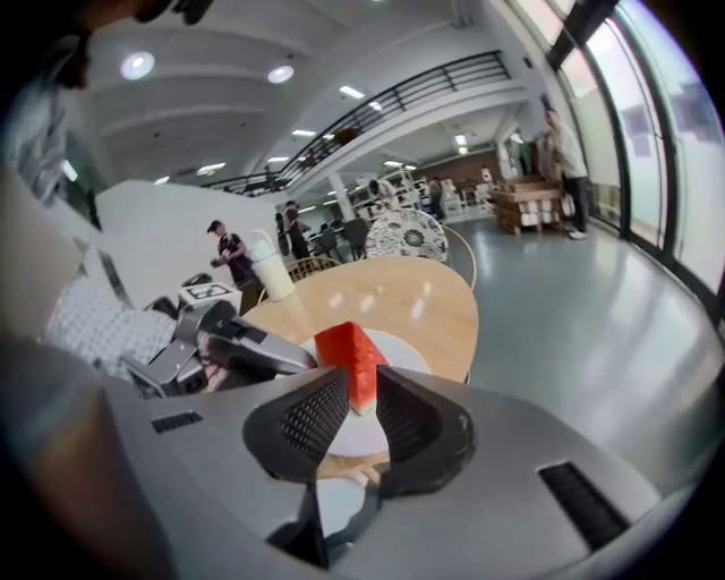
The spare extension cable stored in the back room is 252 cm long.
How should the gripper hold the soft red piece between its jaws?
Gently, without squeezing hard
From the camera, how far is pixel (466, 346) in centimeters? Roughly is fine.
16 cm
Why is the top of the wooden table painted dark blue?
It isn't; it's light wood-coloured
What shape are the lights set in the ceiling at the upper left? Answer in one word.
Round
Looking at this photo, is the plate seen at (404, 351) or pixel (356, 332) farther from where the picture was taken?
The plate seen at (404, 351)
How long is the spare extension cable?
The spare extension cable is 252 cm long.
